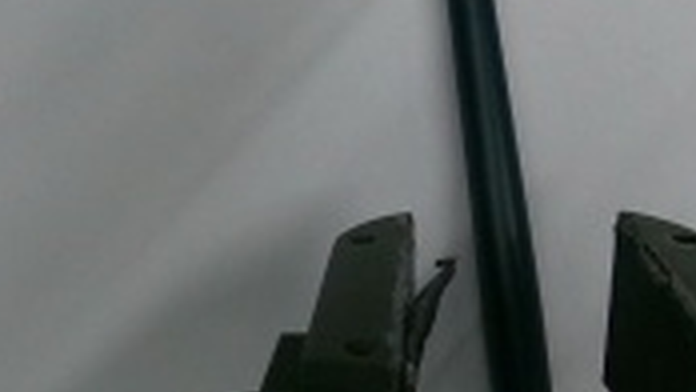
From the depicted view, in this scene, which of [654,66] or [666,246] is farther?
[654,66]

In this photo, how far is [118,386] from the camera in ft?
0.408

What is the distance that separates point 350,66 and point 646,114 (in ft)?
0.146

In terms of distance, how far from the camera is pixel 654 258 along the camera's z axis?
0.084 metres

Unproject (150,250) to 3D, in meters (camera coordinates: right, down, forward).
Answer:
(-0.028, 0.008, 0.127)

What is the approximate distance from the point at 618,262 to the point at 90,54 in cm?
8.1

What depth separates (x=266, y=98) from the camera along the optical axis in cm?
12.9

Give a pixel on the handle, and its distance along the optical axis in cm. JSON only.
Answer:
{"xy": [482, 50], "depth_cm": 12.5}

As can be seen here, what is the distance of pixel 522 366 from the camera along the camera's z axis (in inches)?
4.61

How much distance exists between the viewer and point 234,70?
130 mm

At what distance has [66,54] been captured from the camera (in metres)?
0.131

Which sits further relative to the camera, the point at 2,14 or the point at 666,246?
the point at 2,14

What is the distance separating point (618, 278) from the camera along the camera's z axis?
9.3 centimetres

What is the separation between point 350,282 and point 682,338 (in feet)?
0.105

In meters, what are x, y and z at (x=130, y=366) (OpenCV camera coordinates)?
(-0.030, 0.024, 0.125)

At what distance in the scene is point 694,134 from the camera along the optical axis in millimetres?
126

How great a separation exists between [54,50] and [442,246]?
0.206 feet
